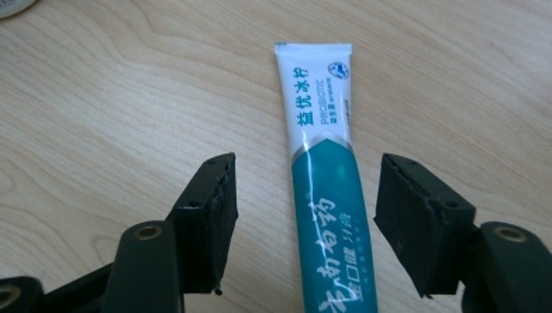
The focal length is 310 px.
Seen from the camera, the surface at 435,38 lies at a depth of 197 millimeters.
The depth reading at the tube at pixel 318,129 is 155 millimeters.
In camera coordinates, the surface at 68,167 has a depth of 166 millimeters.
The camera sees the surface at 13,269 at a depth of 150 millimeters.
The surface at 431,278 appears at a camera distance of 70 millimeters.
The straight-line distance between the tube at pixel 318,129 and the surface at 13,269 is 165 millimeters.
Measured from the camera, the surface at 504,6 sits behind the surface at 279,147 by 35 millimeters.
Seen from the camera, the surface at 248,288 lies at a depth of 149 millimeters.
